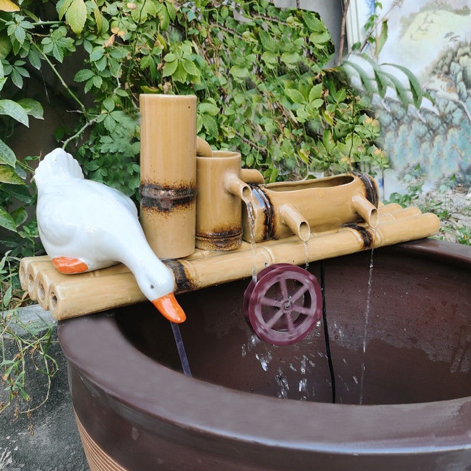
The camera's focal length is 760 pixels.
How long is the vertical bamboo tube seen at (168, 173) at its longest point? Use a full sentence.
The overall length of the vertical bamboo tube seen at (168, 173) works out to 18.7 centimeters.
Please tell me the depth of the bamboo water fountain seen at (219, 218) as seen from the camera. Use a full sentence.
Measured from the camera, the bamboo water fountain seen at (219, 218) is 92.8 centimeters away.
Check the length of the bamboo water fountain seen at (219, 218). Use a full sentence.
At full length, the bamboo water fountain seen at (219, 218) measures close to 49.8 centimeters.
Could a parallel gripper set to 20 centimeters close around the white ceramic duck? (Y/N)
Y
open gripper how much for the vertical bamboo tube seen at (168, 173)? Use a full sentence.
The width of the vertical bamboo tube seen at (168, 173) is 6.2 centimeters.
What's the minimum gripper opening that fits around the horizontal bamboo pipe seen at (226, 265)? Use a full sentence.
The physical width of the horizontal bamboo pipe seen at (226, 265) comes out to 3.2 centimeters.
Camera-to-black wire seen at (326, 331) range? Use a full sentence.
The distance between the lens and the black wire seen at (326, 331) is 100.1 centimeters.
